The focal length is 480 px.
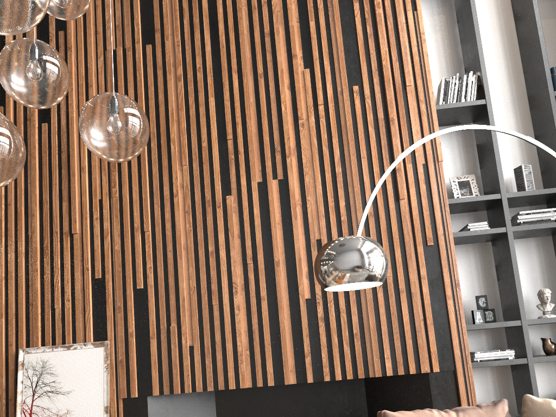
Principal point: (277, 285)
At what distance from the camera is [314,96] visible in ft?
12.8

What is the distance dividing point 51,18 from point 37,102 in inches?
124

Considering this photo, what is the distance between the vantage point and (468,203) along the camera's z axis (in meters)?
3.89

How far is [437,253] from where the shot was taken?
3.65 metres

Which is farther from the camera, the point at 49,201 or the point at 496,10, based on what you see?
the point at 496,10

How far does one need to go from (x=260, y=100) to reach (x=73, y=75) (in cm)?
163

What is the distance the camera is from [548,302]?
3783 millimetres

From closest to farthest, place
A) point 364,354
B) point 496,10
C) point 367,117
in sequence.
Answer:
point 364,354 < point 367,117 < point 496,10

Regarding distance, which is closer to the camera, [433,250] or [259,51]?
[433,250]

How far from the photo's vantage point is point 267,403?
13.2 feet

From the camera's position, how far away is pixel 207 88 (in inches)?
156

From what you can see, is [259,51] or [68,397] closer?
[68,397]

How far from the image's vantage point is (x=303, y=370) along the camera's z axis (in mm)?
3594

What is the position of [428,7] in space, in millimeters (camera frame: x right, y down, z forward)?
(1405, -2607, 4448)

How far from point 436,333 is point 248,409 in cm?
166

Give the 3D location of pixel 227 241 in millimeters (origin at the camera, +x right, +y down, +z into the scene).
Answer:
(-403, -349, 3774)

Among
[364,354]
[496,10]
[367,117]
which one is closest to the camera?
[364,354]

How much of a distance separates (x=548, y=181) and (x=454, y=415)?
8.43 ft

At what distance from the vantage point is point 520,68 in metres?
4.30

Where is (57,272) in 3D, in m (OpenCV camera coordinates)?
(-1.77, -0.10, 3.82)

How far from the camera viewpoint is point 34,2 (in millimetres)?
1070

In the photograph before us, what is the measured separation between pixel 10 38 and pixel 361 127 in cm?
314

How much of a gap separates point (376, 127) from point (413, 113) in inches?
12.2
